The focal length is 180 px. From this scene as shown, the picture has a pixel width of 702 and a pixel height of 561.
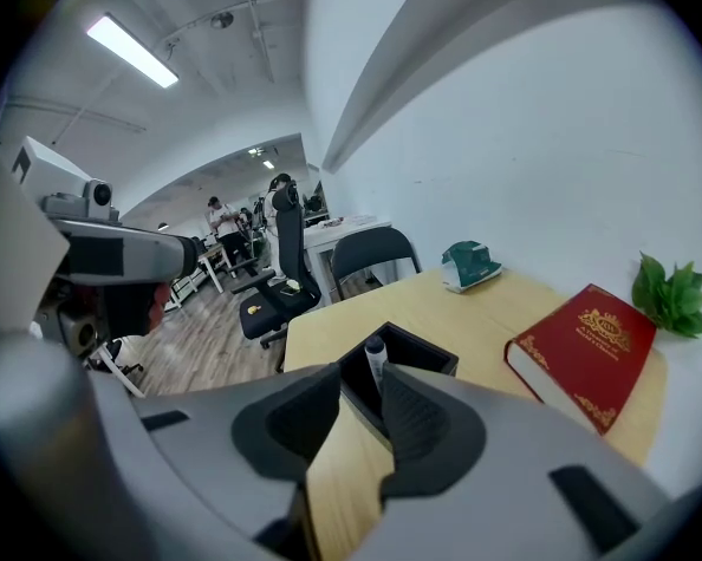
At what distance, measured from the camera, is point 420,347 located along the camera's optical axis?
0.548ft

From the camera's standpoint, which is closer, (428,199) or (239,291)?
(428,199)

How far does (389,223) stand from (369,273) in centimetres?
106.6

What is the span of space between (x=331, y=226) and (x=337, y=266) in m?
0.69

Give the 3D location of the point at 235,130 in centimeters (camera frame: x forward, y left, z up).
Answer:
(203.2, 184.4, 233.3)

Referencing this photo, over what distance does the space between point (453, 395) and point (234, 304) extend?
9.965 feet

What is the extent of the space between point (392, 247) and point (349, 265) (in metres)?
0.26

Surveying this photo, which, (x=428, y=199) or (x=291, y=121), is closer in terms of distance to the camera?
(x=428, y=199)

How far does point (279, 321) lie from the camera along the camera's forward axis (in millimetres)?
1053

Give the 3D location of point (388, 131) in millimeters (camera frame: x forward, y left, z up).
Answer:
(760, -187, 785)

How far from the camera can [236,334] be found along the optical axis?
1.75m

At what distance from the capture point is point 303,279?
3.809 ft

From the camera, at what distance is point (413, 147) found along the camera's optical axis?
636 mm

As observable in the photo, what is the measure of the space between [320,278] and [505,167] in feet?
3.65

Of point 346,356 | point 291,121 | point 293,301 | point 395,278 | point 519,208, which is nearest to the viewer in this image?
point 346,356

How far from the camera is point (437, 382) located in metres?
0.08

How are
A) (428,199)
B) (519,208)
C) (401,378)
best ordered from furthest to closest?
(428,199) → (519,208) → (401,378)

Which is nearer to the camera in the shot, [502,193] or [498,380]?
[498,380]

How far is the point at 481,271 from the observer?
1.205 ft

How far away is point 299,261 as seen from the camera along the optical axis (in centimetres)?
108.9

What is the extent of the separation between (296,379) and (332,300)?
1259 mm

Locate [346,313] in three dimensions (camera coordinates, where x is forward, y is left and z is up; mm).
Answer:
(446, 11, -84)

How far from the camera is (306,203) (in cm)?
394.0
